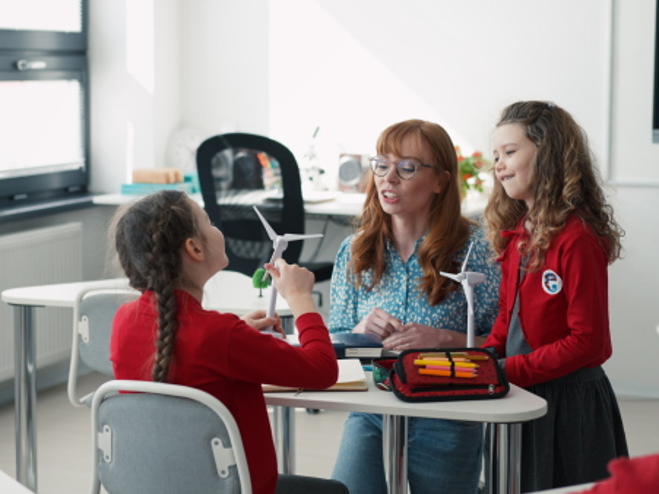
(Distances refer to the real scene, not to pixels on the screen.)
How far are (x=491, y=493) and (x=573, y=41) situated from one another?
2.82 m

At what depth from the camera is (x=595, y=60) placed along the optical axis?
478 cm

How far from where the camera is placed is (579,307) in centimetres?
238

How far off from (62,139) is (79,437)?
5.16ft

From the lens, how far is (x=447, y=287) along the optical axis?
9.01ft

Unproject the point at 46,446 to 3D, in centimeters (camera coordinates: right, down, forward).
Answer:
(-102, 72, 416)

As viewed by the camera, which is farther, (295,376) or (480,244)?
(480,244)

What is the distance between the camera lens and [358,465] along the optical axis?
8.80 feet

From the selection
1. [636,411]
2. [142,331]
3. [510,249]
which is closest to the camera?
[142,331]

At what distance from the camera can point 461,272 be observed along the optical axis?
8.67ft

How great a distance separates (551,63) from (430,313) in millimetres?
2396

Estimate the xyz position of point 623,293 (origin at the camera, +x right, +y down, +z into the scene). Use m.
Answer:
(1.25, 0.20, 4.85)

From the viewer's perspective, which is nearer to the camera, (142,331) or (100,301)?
(142,331)

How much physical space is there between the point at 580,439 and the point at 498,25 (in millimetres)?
2814

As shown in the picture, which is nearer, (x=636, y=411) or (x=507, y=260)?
(x=507, y=260)

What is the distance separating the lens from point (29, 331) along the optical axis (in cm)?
342

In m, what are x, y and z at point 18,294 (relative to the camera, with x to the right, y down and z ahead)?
(-0.92, 0.14, 3.41)

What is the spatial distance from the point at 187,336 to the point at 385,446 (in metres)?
0.53

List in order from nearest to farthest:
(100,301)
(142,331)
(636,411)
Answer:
1. (142,331)
2. (100,301)
3. (636,411)

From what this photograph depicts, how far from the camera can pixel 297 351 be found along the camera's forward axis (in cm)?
217

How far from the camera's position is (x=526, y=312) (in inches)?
98.0

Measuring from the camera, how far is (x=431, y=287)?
2.74 m

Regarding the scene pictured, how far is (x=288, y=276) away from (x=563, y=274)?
0.58m
